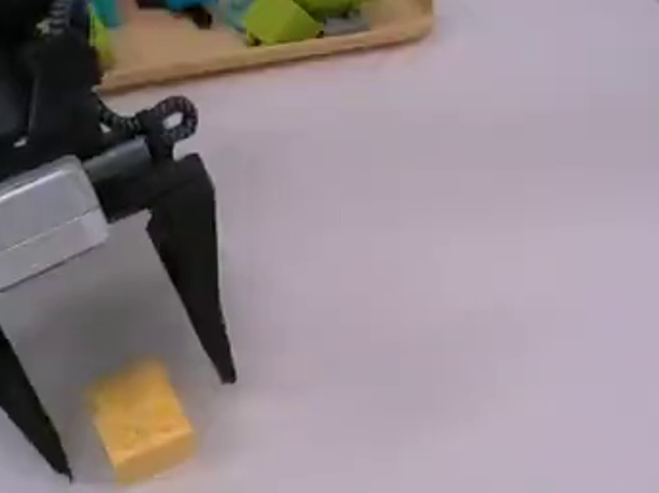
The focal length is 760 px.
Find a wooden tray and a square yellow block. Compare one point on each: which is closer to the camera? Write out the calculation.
Wooden tray: pixel (158, 47), depth: about 47.0 cm
Square yellow block: pixel (143, 426), depth: about 27.9 cm
Compare the depths: 27.9 < 47.0
Answer: square yellow block
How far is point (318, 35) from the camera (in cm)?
47.2
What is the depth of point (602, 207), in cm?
38.6
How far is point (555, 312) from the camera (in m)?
0.341
